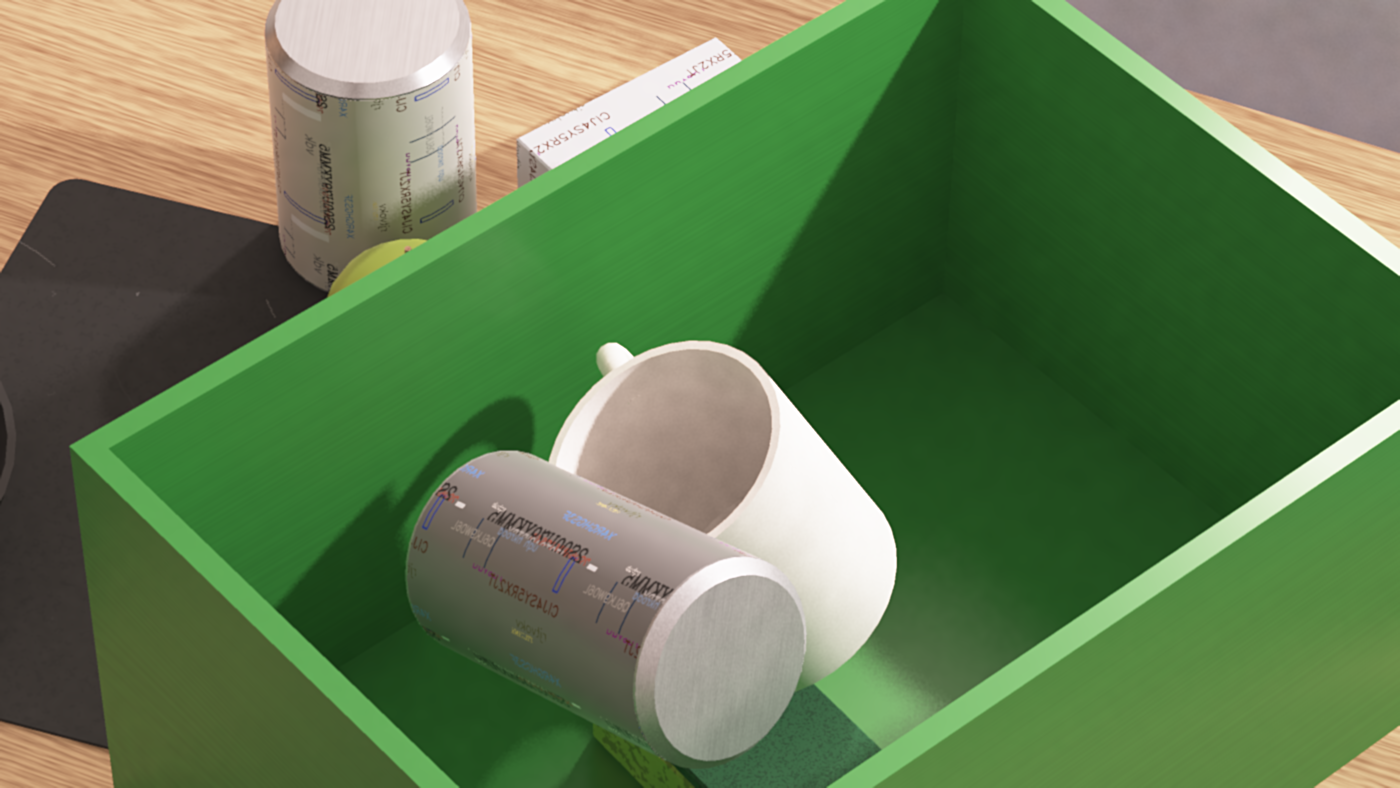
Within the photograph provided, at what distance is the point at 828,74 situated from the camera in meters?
1.575

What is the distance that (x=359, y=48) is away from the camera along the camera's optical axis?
163.8cm

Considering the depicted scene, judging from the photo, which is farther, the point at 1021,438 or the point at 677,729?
the point at 1021,438

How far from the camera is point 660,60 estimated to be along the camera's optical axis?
1.801m

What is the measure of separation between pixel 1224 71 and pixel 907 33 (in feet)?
1.426

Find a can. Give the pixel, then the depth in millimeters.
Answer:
(607, 608), 1357 millimeters

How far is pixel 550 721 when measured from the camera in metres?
1.568

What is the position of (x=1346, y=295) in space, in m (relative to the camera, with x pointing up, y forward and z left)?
(0.032, 1.512, -0.212)

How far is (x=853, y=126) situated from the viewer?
1604 millimetres

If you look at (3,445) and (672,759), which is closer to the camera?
(672,759)

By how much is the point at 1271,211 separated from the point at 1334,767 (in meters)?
0.192

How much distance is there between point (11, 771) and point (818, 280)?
33.5cm

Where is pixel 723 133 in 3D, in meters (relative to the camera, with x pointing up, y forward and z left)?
(0.088, 1.553, -0.008)

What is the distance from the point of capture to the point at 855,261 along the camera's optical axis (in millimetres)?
1657

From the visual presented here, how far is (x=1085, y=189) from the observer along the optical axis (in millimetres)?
1603

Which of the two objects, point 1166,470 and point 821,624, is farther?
point 1166,470

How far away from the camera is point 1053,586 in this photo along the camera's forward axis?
5.290ft

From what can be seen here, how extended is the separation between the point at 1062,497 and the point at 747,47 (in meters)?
0.264
